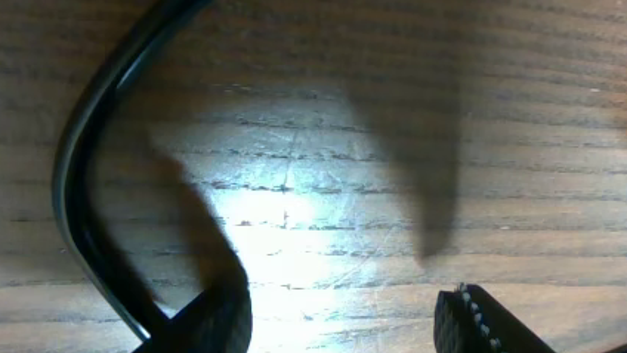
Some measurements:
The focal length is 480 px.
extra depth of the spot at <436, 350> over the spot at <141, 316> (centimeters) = 2.2
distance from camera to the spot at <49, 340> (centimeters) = 9.6
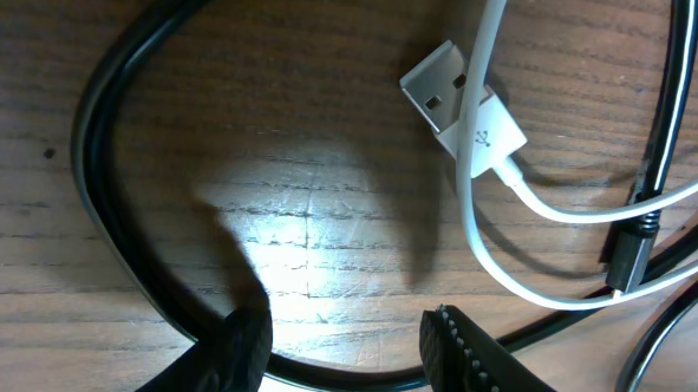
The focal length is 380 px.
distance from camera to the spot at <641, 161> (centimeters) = 10.0
